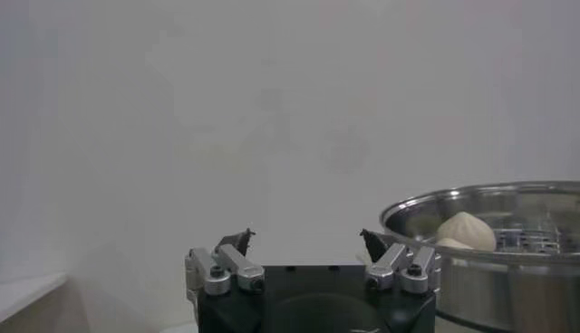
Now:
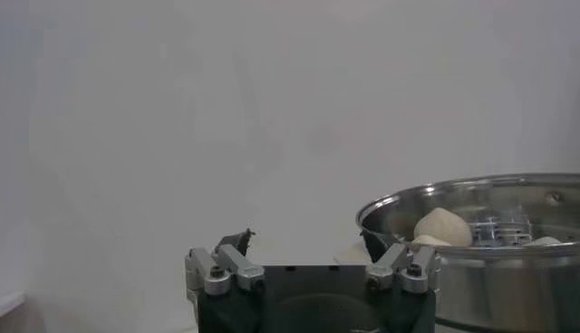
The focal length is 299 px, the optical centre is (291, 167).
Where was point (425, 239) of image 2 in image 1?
[448, 242]
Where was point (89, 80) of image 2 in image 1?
[127, 79]
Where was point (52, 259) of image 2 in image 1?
[90, 245]
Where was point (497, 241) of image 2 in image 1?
[523, 247]
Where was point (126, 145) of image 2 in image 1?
[159, 141]
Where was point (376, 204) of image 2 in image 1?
[399, 206]
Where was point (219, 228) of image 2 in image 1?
[244, 223]
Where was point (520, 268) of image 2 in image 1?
[545, 274]
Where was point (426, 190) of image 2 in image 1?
[450, 194]
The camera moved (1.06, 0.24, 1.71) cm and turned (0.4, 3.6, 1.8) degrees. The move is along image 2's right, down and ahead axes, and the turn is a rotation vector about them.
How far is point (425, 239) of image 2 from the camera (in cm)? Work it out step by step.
Same point in image 1: (448, 242)
Lens distortion: small
Without the rotation = (448, 242) rotated by (-0.4, -3.6, -1.8) degrees = (427, 237)
Disparity in x = 427 − 425 = 2 px, too small to triangulate
Estimated depth ≈ 35.0 cm
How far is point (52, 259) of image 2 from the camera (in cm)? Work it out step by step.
Same point in image 1: (90, 245)
Lens distortion: small
Without the rotation = (90, 245) rotated by (-0.4, -3.6, -1.8) degrees = (64, 258)
Disparity in x = 64 − 52 = 12 px
Pixels from centre = 64 − 291 = -227 px
Depth = (focal length × move right − pixels from centre × move ahead) / disparity = (299 × 1.06 − (-227) × 1.71) / 12 = (316.94 − (-388.17)) / 12 = 705.11 / 12 = 58.8 cm
